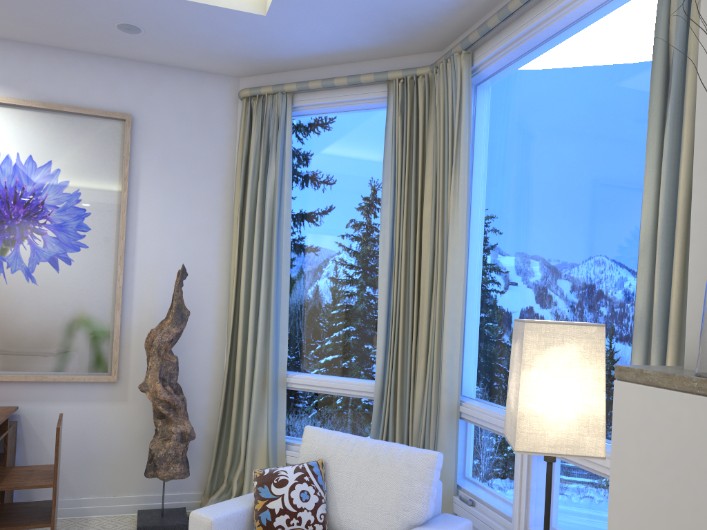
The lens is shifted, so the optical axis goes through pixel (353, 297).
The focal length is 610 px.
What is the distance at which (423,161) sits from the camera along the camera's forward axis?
3.03 metres

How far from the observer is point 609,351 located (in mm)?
1941

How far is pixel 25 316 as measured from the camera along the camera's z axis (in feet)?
10.5

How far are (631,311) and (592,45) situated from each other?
3.07 ft

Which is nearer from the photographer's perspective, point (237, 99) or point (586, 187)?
point (586, 187)

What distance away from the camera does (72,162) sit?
10.7ft

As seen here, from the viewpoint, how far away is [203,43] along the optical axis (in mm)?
3089

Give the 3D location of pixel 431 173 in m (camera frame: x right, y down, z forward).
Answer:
(0.38, -0.60, 2.94)

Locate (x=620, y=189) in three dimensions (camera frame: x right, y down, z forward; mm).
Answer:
(843, -343, 1931)

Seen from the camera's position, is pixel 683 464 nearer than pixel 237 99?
Yes

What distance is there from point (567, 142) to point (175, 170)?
217cm

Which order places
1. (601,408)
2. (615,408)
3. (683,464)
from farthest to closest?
(601,408)
(615,408)
(683,464)

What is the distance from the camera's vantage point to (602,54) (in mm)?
2044

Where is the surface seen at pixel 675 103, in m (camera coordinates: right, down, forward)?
(0.81, -0.49, 1.54)

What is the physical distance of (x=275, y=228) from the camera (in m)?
3.32

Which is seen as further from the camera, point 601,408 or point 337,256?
point 337,256

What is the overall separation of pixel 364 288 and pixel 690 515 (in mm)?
2374

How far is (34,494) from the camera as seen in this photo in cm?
322

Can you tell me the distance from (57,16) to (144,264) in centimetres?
127

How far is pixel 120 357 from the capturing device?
3354 mm

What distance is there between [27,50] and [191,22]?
1.01 meters

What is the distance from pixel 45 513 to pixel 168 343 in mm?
959

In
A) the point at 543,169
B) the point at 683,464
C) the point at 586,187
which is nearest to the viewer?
the point at 683,464
